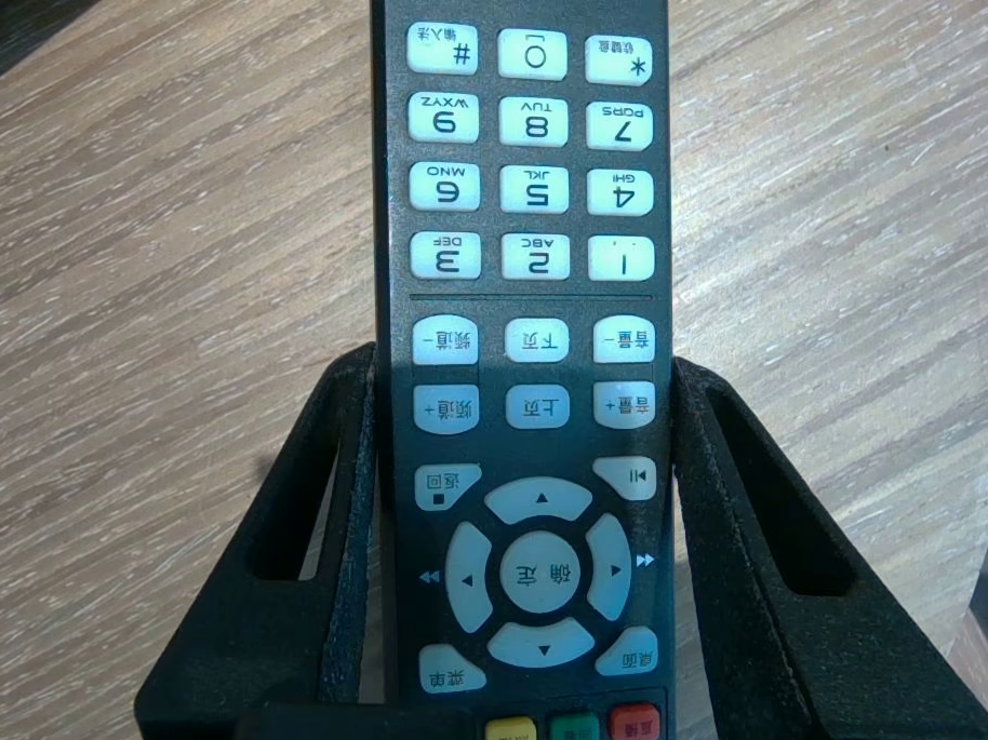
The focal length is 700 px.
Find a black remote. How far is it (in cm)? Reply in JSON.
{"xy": [534, 194], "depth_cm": 12.6}
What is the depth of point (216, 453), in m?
0.142
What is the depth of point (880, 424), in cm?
14.6
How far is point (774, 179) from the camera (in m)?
0.145
